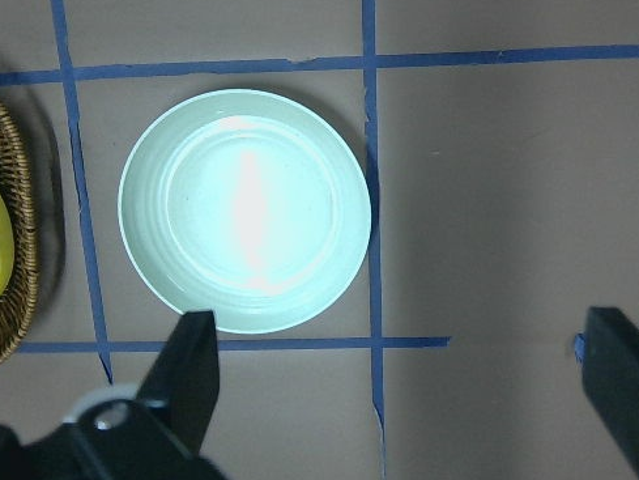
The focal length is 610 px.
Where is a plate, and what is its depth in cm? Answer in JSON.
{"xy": [245, 205], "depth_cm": 49.6}
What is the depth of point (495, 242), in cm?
50.0
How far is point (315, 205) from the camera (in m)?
0.492
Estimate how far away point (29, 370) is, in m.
0.542
